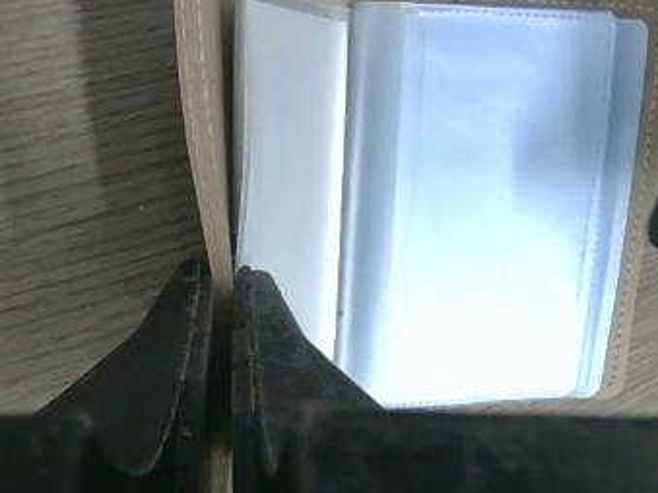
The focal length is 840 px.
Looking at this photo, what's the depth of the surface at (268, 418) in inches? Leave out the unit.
3.3

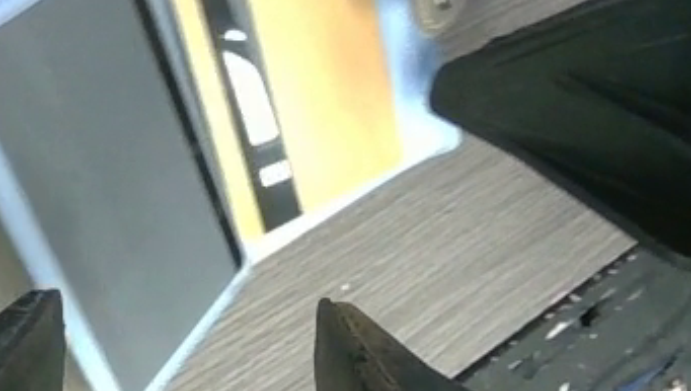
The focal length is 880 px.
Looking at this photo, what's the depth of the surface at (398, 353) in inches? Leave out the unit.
4.6

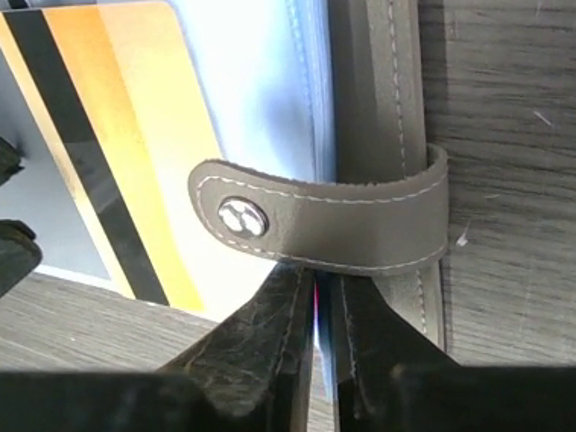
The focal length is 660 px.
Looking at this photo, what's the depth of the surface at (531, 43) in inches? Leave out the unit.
4.1

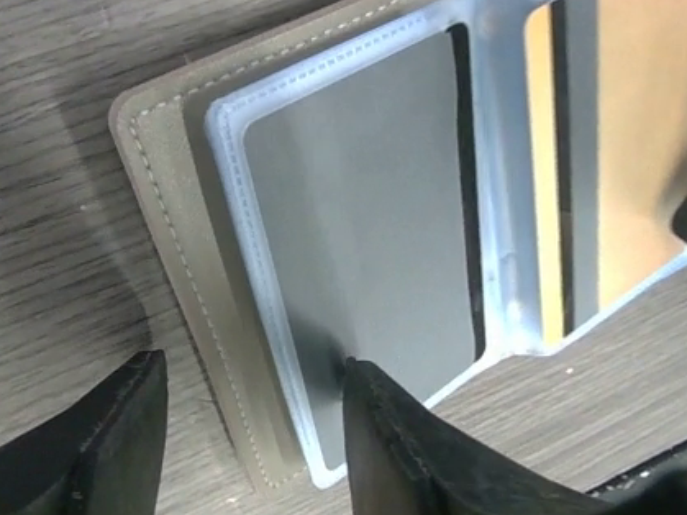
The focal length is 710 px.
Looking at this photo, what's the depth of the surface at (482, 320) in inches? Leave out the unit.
7.0

